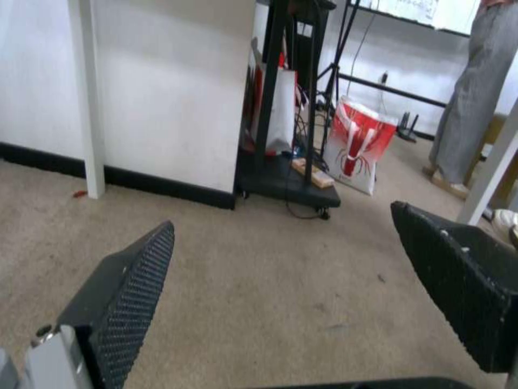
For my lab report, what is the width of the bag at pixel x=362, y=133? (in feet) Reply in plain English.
It's about 0.8 ft across.

